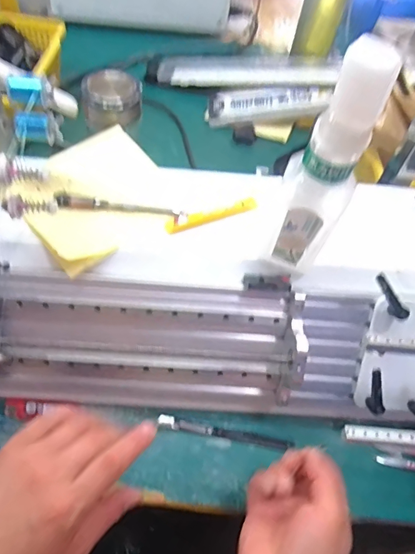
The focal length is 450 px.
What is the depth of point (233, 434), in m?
0.48
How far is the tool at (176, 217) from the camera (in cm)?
46.7
